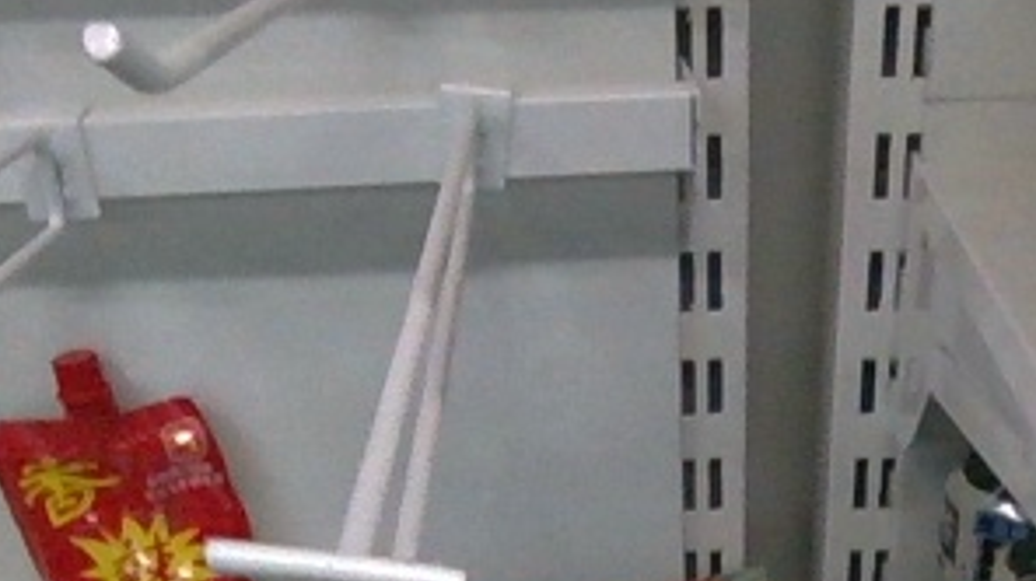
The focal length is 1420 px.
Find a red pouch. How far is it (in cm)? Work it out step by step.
Location: (117, 491)
Opposite edges: (45, 580), (240, 503)
Size in the image = sqrt((240 - 45)**2 + (580 - 503)**2) = 210 px
Physical size ~ 8.5 cm
Depth = focal length * physical size / size in the image = 1420 * 8.5 / 210 = 57.5 cm
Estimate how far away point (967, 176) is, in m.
0.53
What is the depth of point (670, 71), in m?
0.53
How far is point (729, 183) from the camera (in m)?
0.56
